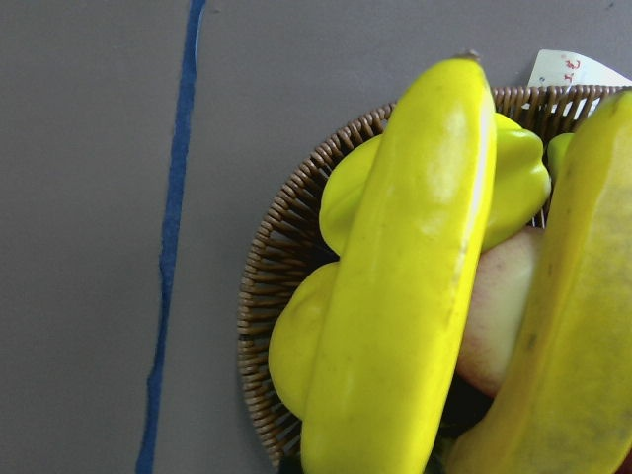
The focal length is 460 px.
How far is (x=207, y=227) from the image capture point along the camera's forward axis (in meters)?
0.266

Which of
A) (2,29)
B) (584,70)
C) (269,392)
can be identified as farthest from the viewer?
(2,29)

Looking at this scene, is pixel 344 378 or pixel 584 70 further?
pixel 584 70

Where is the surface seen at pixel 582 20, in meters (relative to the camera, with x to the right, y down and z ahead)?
(0.156, -0.127, 0.267)

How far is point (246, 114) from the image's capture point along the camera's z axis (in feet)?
0.886

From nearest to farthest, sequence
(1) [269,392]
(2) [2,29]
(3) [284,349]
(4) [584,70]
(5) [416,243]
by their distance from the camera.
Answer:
(5) [416,243]
(3) [284,349]
(1) [269,392]
(4) [584,70]
(2) [2,29]

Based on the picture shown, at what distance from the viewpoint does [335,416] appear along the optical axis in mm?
120

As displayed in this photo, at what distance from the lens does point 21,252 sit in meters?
0.270

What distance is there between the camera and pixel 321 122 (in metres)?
0.268

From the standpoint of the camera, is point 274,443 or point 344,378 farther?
point 274,443

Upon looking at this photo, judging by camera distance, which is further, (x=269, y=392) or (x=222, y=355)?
(x=222, y=355)

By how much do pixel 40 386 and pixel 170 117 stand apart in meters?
0.175

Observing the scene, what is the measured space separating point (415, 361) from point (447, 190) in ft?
0.147

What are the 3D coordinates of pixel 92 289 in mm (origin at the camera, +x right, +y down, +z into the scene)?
(-131, 32, 267)

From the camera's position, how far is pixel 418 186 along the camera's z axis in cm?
12.0

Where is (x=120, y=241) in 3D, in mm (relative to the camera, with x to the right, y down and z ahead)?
(-115, 4, 268)

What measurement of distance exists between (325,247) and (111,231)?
12.8cm

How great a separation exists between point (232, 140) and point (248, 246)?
0.063m

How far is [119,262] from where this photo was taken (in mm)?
267

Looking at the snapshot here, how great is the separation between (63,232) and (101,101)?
0.267 feet

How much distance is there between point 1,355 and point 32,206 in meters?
0.089

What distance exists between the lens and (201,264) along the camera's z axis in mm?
265

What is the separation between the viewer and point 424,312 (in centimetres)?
11.5
